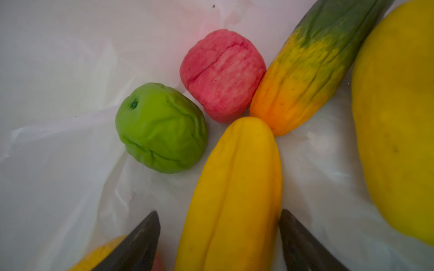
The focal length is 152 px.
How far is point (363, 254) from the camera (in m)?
0.09
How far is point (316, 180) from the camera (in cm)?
10.8
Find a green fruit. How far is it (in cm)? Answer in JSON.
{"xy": [160, 128], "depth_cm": 11.5}
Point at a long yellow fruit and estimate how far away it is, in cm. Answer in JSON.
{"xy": [235, 188], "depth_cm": 8.4}
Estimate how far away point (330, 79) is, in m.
0.09
